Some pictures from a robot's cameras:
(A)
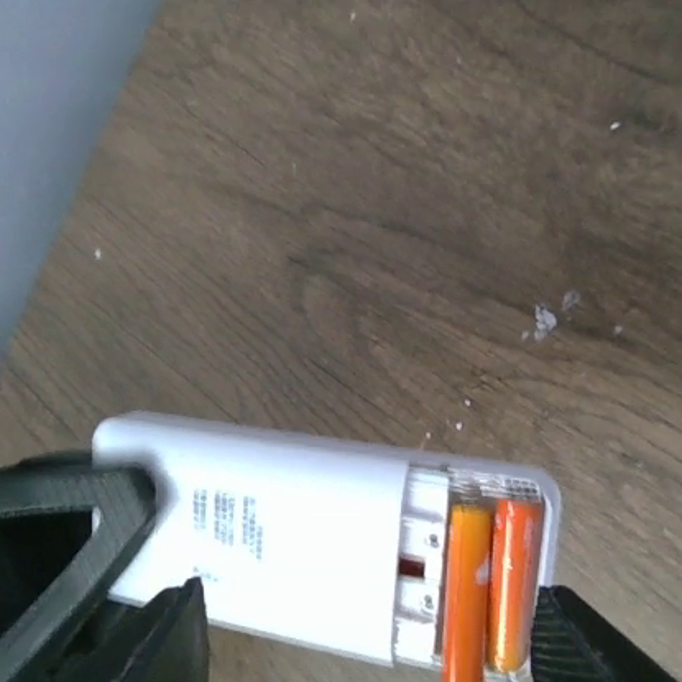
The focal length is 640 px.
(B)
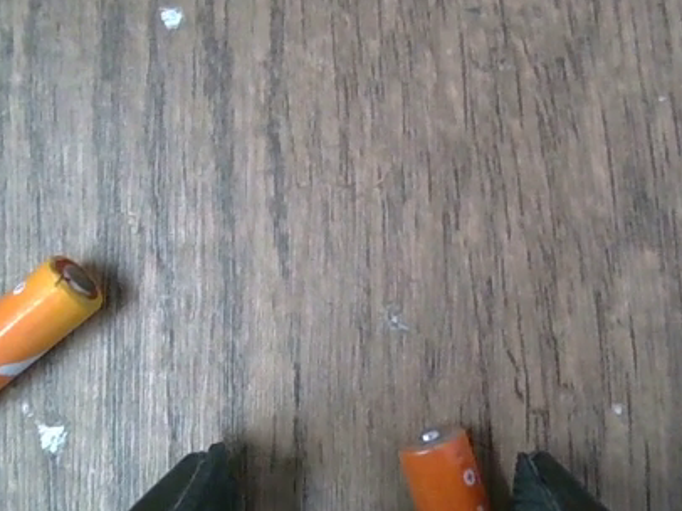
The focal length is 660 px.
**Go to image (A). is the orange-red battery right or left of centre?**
Right.

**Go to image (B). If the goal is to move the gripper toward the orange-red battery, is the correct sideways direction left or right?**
Left.

